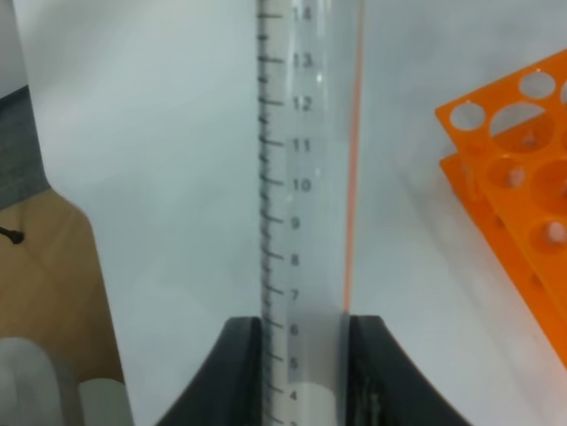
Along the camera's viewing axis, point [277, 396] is 11 centimeters out.
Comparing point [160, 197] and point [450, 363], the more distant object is point [160, 197].
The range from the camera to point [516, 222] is 28 centimeters.
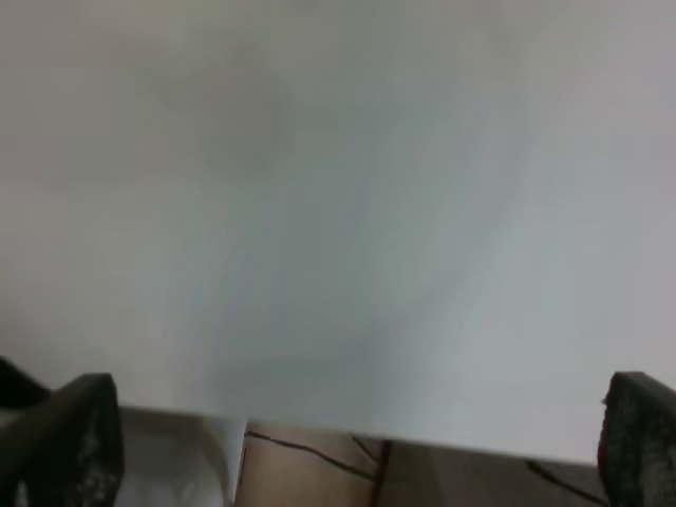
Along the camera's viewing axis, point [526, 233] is 31 centimeters out.
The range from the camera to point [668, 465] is 10 centimeters.
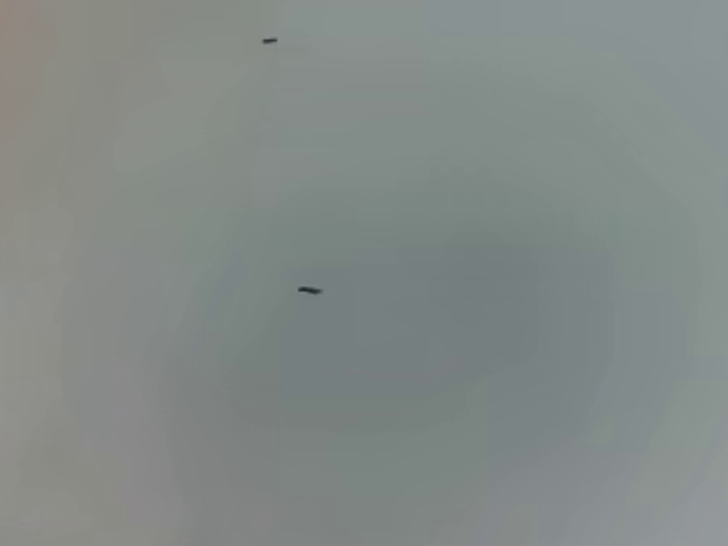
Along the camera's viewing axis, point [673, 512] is 42 centimeters out.
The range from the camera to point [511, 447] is 43 centimeters.
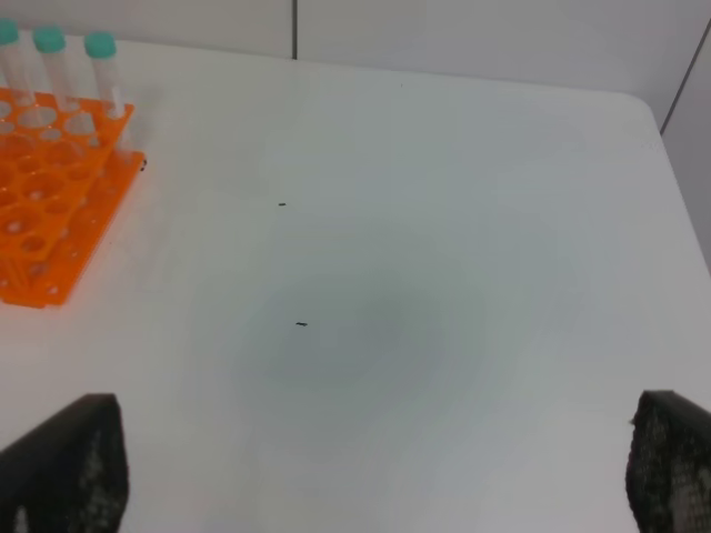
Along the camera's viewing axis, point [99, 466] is 11 centimeters out.
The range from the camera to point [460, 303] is 49 centimeters.
